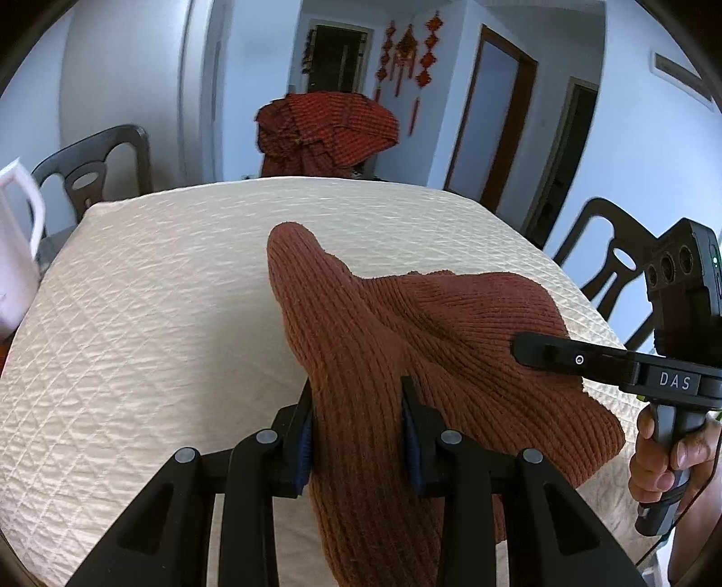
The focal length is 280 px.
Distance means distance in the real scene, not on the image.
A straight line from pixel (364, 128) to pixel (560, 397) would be 937 mm long.
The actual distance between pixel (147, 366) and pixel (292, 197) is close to 369 mm.
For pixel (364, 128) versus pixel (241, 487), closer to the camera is pixel (241, 487).
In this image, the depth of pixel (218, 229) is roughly 341 mm.
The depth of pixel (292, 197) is 450 mm.
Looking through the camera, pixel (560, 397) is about 103 mm away.
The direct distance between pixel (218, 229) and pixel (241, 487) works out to 365 mm.
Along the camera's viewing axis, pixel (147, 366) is 177 mm out.
